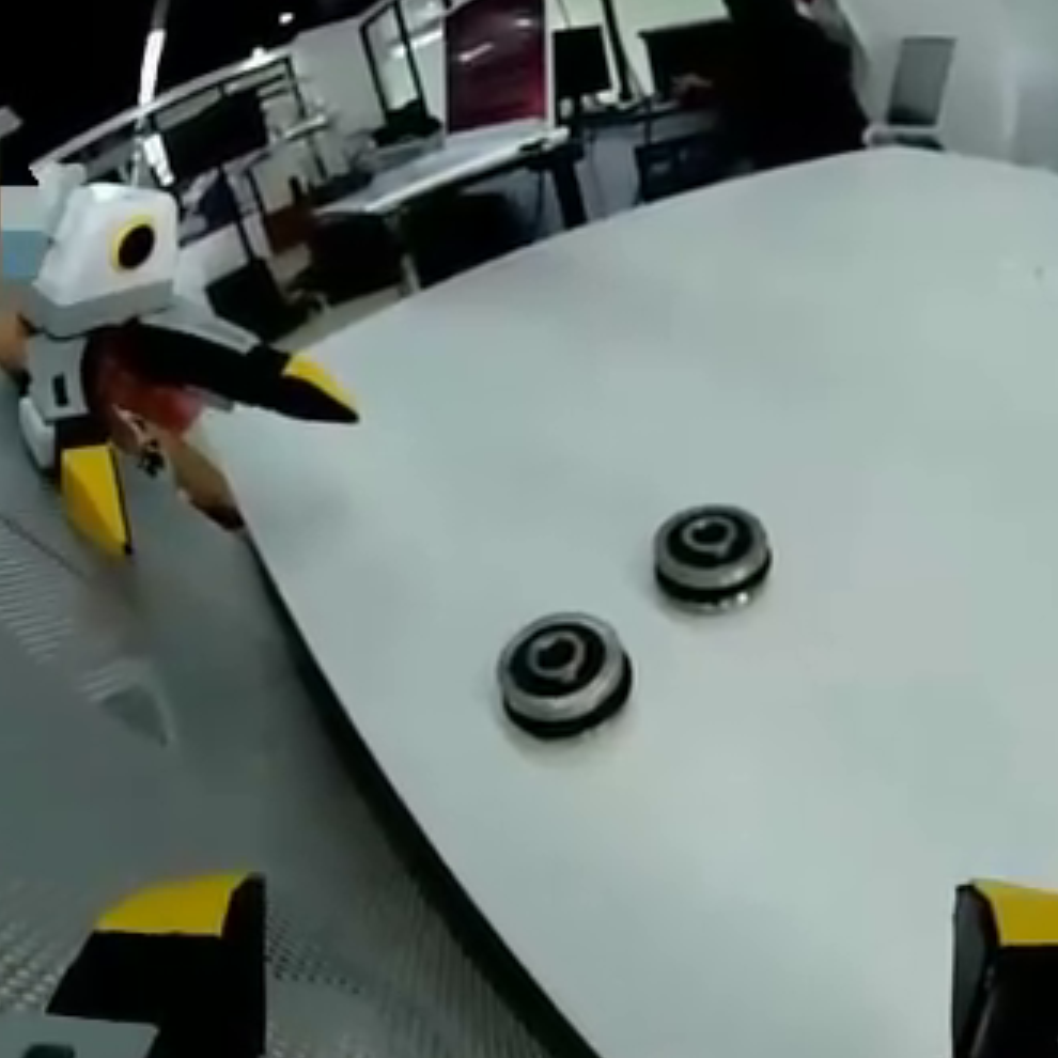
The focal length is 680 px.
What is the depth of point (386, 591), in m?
0.288
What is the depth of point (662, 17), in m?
2.956
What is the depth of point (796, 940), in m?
0.151
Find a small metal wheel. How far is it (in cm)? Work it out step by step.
Position in the image: (565, 678)
Edges: (501, 691), (625, 660)
Size in the image = sqrt((625 - 501)^2 + (691 - 660)^2) = 128 px
Actual size ≈ 4.2 cm
Distance from the camera = focal length * actual size / size in the image = 680 * 4.2 / 128 = 22.3 cm
